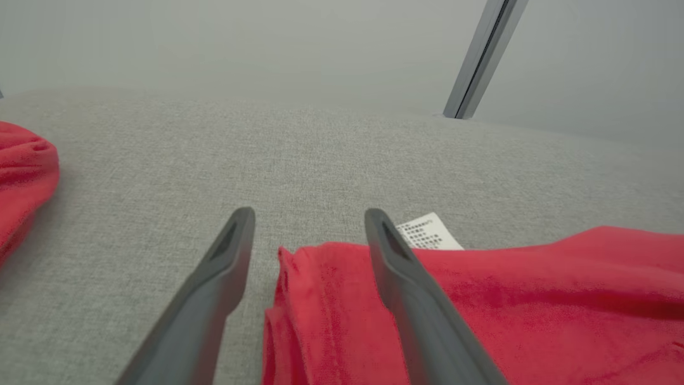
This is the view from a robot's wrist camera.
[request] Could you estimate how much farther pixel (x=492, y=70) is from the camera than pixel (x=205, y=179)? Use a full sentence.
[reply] Relative to pixel (x=205, y=179), pixel (x=492, y=70) is further back by 15.9 inches.
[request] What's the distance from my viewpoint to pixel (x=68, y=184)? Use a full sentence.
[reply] In camera coordinates, pixel (x=68, y=184) has a depth of 6.9 inches.
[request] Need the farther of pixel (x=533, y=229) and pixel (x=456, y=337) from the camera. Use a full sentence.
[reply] From the camera's viewpoint, the farther of pixel (x=533, y=229) and pixel (x=456, y=337) is pixel (x=533, y=229).
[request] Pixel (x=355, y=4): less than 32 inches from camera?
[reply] yes
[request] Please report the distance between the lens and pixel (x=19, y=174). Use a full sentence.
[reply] The distance from the camera to pixel (x=19, y=174) is 5.5 inches.
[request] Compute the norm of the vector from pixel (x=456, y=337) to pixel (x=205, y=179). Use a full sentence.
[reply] A straight line from pixel (x=456, y=337) to pixel (x=205, y=179) would be 7.0 inches long.
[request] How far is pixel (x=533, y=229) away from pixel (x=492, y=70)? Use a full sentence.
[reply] The direct distance between pixel (x=533, y=229) and pixel (x=492, y=70) works out to 19.6 inches.
